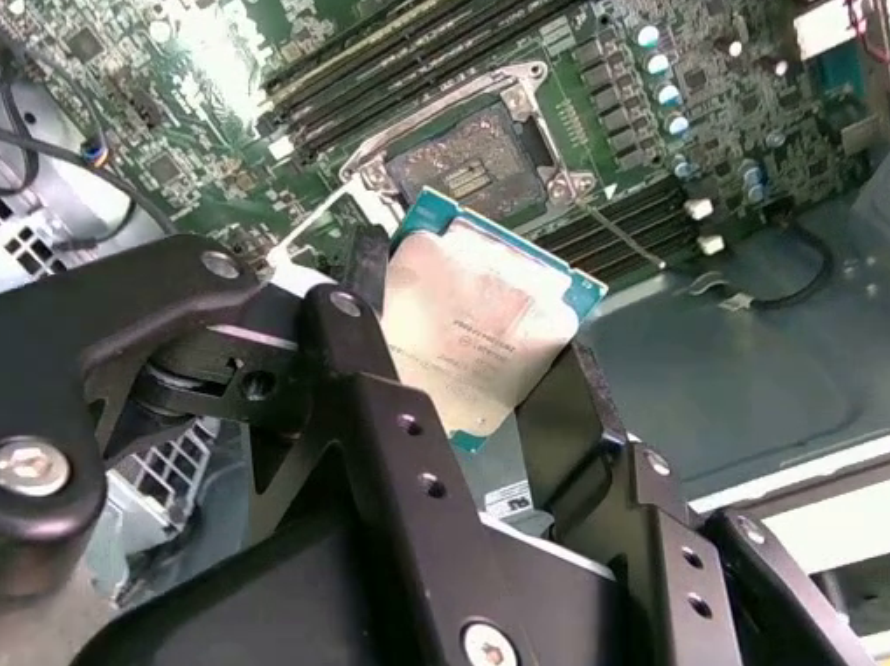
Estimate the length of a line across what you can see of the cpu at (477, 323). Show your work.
Real size ≈ 4.1 cm
Opposite edges: (390, 257), (541, 373)
Size in pixels = √((541 − 390)² + (373 − 257)²) = 190 px
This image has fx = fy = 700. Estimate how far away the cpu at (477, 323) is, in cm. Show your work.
Distance = focal length × real size ÷ size in pixels = 700 × 4.1 ÷ 190 = 15.1 cm
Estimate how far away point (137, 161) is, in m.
0.321
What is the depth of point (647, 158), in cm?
31.2
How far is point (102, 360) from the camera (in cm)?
7.9
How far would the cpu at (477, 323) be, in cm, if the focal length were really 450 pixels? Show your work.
Distance = focal length × real size ÷ size in pixels = 450 × 4.1 ÷ 190 = 9.7 cm
